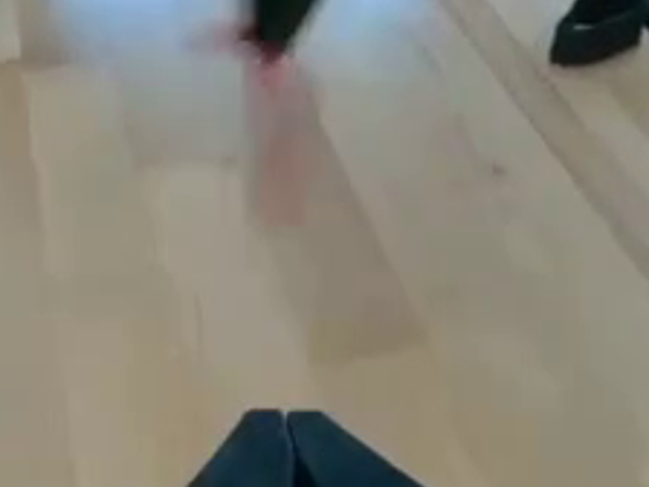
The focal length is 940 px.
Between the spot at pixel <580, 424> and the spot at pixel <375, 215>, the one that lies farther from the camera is the spot at pixel <375, 215>.
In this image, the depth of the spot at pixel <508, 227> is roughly 42 centimetres.
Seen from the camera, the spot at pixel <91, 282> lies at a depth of 39 centimetres.
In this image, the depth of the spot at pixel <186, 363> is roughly 36 centimetres.
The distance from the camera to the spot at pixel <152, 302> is 38 centimetres.
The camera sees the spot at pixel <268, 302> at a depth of 38 centimetres.
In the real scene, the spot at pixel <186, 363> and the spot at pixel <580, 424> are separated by 14 centimetres, point to point.
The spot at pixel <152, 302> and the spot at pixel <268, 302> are 5 centimetres apart.
